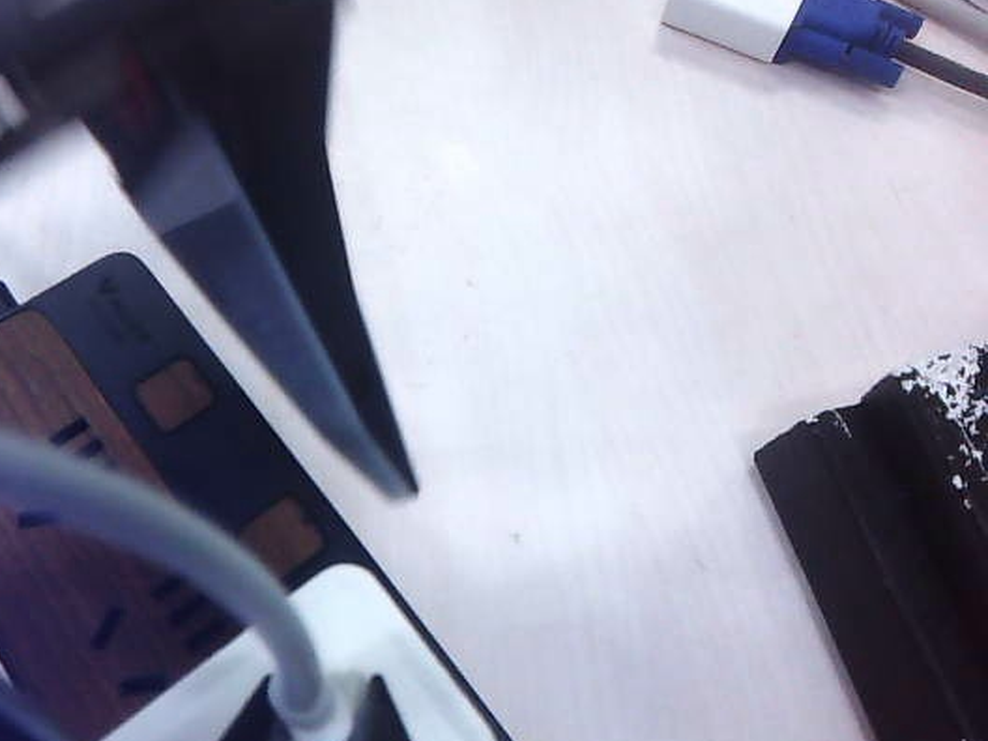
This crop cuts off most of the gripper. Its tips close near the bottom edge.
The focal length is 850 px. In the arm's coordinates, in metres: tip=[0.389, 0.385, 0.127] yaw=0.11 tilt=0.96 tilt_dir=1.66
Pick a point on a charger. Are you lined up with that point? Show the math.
Charger: at (354, 698)
Going straight down, the gripper lands at: (320, 708)
Gap right in the image ≈ 0.004 m
Gap up in the image ≈ 0.001 m
Image right, in the arm's axes = (cos(yaw), sin(yaw)) = (cos(0.11), sin(0.11)) = (0.994, 0.110)
Image up, in the arm's axes = (-sin(yaw), cos(yaw)) = (-0.110, 0.994)
Move = gap right · image right + gap up · image up = 0.004 · (0.994, 0.110) + 0.001 · (-0.110, 0.994) = (0.004, 0.001) m
New position = tip + move = (0.389, 0.385) + (0.004, 0.001) = (0.393, 0.386) m
Distance to move = √(0.004² + 0.001²) = 0.004 m
Lined up (within 0.02 m)? 0.004 < 0.02, so yes
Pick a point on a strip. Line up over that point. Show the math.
Strip: at (72, 575)
Going straight down, the gripper lands at: (320, 708)
Gap right in the image ≈ -0.055 m
Gap up in the image ≈ 0.025 m
Image right, in the arm's axes = (cos(yaw), sin(yaw)) = (cos(0.11), sin(0.11)) = (0.994, 0.110)
Image up, in the arm's axes = (-sin(yaw), cos(yaw)) = (-0.110, 0.994)
Move = gap right · image right + gap up · image up = -0.055 · (0.994, 0.110) + 0.025 · (-0.110, 0.994) = (-0.057, 0.019) m
New position = tip + move = (0.389, 0.385) + (-0.057, 0.019) = (0.332, 0.404) m
Distance to move = √((-0.057)² + 0.019²) = 0.060 m
Lined up before moving (within 0.02 m)? 0.060 ≥ 0.02, so no
